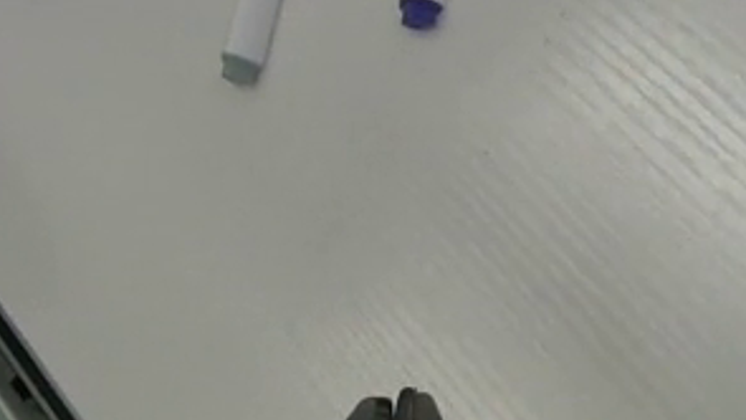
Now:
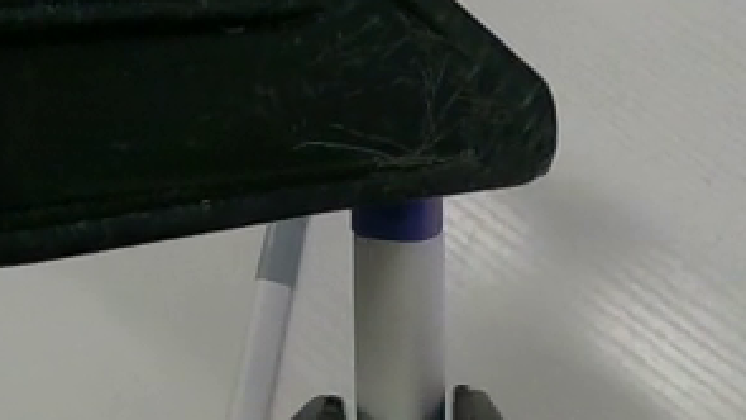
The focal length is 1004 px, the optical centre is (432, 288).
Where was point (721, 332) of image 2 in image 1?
out of view
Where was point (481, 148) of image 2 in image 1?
moved
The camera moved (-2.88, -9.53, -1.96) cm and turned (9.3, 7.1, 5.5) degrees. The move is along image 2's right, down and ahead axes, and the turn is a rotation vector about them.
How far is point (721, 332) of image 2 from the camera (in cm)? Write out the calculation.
Match in image 1: out of view, so can't triangulate
Estimated depth: about 29.6 cm
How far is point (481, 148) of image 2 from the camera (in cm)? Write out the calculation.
Match in image 1: it moved, so can't triangulate
Estimated depth: about 12.5 cm
